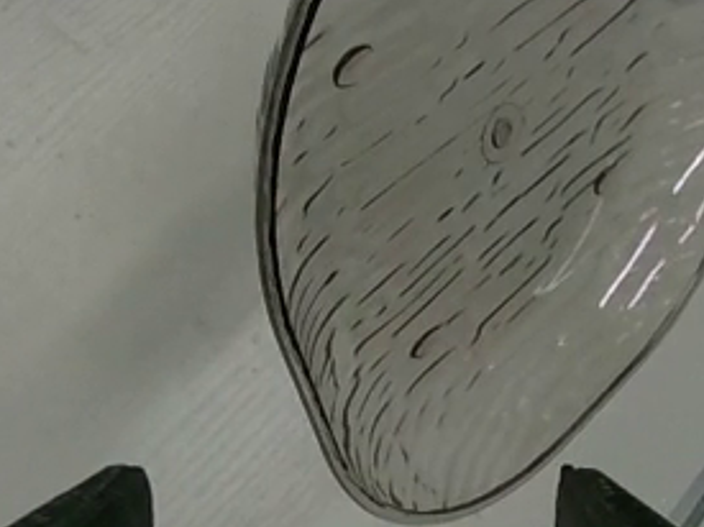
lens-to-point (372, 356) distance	18.6 cm
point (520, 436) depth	21.5 cm
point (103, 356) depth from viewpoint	34.2 cm
